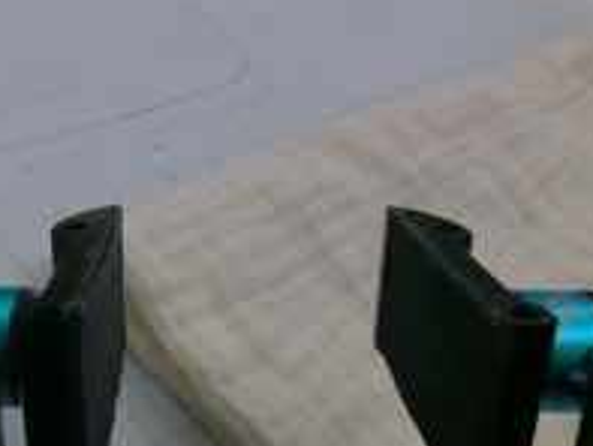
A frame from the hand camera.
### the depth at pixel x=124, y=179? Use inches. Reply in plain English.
Seen from the camera, pixel x=124, y=179 lies at a depth of 7.9 in.

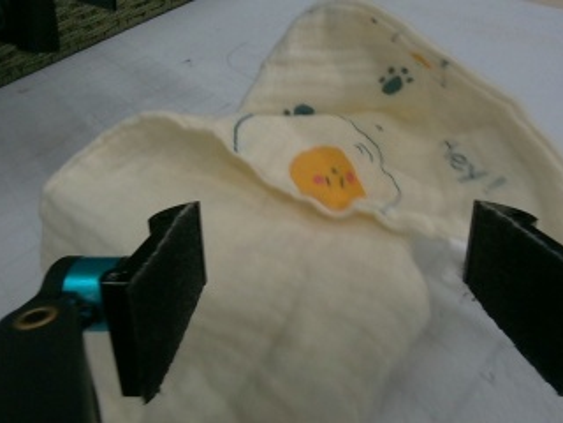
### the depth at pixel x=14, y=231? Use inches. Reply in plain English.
Seen from the camera, pixel x=14, y=231 lies at a depth of 8.5 in.

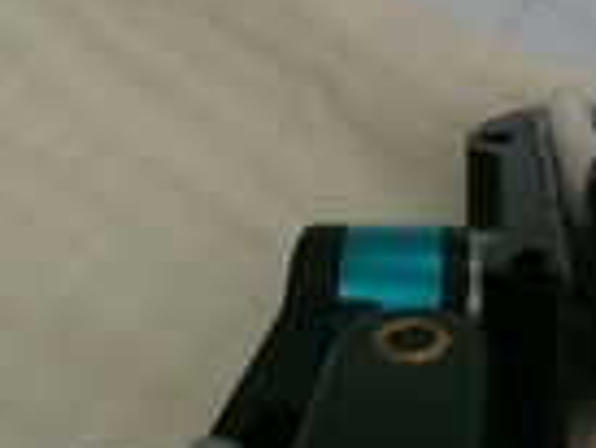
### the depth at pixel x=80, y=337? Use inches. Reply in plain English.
Seen from the camera, pixel x=80, y=337 lies at a depth of 4.8 in.

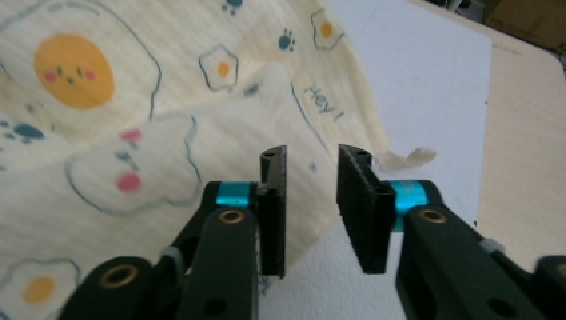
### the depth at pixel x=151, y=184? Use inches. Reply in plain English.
Seen from the camera, pixel x=151, y=184 lies at a depth of 5.3 in.

